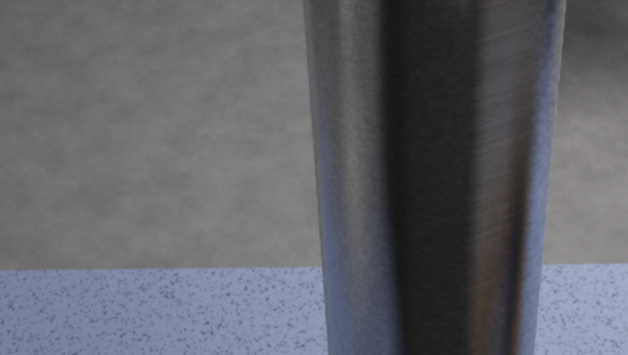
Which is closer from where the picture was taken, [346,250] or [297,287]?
[346,250]

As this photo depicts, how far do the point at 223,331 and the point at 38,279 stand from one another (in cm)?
16.0

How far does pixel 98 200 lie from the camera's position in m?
1.999

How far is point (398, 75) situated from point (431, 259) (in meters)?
0.057

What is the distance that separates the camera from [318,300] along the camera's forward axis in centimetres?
88.7

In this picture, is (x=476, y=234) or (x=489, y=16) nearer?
(x=489, y=16)

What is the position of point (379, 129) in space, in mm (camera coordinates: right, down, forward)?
(16, -12, 276)

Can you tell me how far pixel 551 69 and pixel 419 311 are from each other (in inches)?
3.02

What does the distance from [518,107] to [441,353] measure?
0.268 feet

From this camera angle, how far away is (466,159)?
276 millimetres

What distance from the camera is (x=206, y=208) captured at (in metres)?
1.987

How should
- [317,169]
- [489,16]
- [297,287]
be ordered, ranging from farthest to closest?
[297,287] → [317,169] → [489,16]

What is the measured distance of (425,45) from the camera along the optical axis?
0.842 ft

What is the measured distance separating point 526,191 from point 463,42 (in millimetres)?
55

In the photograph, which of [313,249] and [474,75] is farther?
[313,249]

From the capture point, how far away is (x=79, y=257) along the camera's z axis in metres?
1.897

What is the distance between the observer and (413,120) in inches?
10.60

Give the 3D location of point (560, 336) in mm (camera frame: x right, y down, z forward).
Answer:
(191, 123, 864)

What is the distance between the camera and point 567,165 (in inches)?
81.86

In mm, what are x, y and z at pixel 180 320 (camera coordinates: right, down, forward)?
(-104, 111, 871)

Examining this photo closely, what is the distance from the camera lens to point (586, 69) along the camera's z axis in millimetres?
2289

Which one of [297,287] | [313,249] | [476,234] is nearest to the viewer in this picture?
[476,234]

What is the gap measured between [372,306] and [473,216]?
4.5cm
